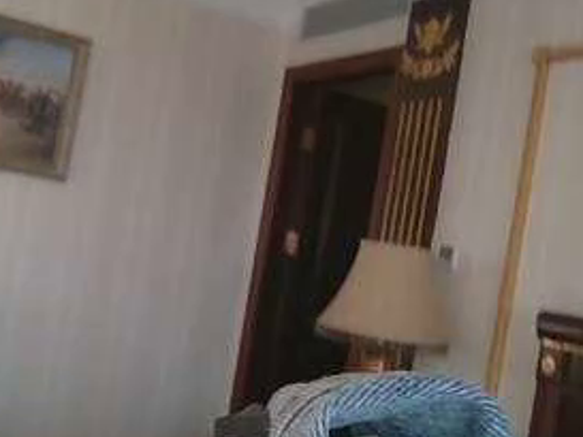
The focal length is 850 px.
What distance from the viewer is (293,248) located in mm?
3973

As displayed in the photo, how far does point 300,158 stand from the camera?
3964mm

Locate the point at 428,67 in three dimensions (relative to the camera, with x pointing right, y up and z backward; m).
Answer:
(0.493, 0.552, -3.129)

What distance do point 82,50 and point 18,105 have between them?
36.5 cm

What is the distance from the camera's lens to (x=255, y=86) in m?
3.973

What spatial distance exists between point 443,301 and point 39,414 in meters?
1.772

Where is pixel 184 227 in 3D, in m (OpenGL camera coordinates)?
(-0.489, -0.039, -3.813)

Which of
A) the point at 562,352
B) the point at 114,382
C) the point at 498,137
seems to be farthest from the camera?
the point at 114,382

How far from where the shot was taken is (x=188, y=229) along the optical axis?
382.8 cm

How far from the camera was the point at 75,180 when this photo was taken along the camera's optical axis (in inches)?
138.60

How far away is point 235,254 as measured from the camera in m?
3.970

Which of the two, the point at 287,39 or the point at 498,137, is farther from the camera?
the point at 287,39

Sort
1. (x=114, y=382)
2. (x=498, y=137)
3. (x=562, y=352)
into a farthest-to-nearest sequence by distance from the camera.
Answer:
1. (x=114, y=382)
2. (x=498, y=137)
3. (x=562, y=352)

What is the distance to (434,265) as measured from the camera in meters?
2.949

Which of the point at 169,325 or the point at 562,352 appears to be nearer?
the point at 562,352

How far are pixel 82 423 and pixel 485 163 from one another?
2.026 m

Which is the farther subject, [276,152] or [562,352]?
[276,152]

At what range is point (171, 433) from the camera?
12.552 feet

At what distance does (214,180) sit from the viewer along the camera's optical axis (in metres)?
3.884

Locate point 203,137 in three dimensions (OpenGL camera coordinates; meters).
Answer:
(-0.404, 0.370, -3.844)

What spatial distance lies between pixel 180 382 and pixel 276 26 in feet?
5.691

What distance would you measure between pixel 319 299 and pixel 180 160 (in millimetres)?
903

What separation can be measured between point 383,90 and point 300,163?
58.7 centimetres
